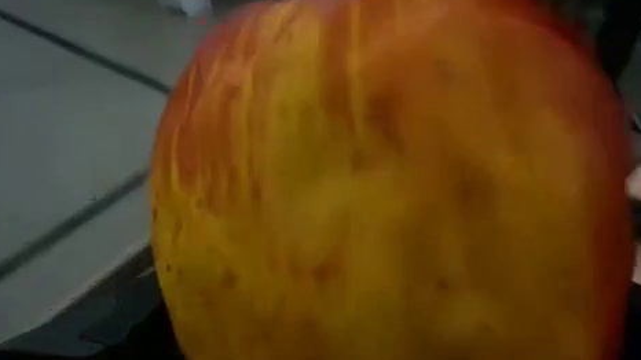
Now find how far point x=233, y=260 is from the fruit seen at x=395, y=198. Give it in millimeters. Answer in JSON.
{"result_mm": 24}
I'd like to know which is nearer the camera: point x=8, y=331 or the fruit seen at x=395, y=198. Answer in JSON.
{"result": "fruit seen at x=395, y=198"}
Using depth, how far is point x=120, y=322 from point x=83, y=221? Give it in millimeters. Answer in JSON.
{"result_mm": 1925}
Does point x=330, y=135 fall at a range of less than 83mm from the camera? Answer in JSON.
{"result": true}
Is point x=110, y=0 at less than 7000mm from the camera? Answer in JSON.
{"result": true}
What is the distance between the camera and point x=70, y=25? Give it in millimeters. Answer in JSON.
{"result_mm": 3108}
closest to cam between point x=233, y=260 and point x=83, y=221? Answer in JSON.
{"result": "point x=233, y=260"}
